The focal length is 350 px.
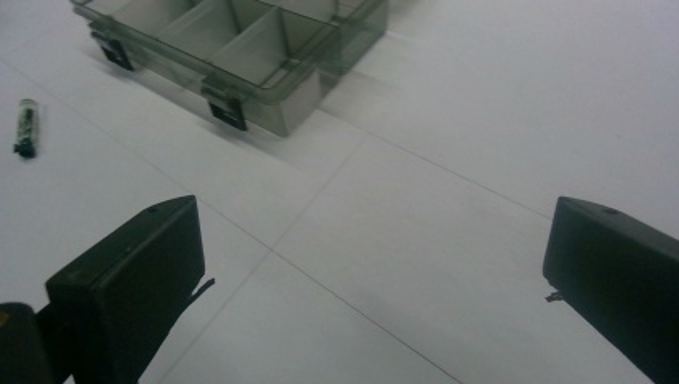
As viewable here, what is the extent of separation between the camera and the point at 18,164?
0.222 metres

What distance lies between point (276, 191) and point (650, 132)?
8.58 inches

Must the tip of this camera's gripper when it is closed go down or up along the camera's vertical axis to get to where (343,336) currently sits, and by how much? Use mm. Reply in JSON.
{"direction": "down", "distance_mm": 58}

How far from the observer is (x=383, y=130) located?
214 millimetres

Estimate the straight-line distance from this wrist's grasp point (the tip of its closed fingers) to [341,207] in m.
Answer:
0.077

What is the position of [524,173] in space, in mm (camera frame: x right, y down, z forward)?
(102, -10, 191)

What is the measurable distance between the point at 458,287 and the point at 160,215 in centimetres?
13.4

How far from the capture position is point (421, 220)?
181 millimetres

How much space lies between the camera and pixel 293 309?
6.41 inches

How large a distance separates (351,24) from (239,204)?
4.98 inches

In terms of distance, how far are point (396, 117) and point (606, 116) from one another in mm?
125

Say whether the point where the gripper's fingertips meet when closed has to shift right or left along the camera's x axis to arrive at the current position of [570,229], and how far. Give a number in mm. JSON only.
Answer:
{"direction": "right", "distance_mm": 46}

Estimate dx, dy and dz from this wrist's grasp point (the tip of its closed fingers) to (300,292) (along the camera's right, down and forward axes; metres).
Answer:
(-0.027, 0.042, 0.055)

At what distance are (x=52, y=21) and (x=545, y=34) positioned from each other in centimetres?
41.0

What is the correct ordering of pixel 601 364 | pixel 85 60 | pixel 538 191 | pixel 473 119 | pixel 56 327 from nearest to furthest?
pixel 56 327 < pixel 601 364 < pixel 538 191 < pixel 473 119 < pixel 85 60

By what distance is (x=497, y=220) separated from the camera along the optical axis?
7.03 inches

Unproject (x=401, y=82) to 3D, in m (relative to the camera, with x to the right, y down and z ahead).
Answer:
(0.042, -0.074, 0.234)

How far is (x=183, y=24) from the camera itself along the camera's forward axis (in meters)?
0.223

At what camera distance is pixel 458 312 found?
0.157 metres

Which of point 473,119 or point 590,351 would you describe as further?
point 473,119

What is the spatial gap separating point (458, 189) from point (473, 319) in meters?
0.068

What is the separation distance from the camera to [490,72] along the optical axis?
23.3 cm

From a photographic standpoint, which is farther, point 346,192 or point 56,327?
point 346,192

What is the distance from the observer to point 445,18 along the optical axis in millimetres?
267

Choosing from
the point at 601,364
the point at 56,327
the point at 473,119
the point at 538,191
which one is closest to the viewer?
the point at 56,327

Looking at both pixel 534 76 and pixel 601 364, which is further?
pixel 534 76

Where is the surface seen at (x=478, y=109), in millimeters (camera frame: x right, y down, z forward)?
(87, -51, 217)
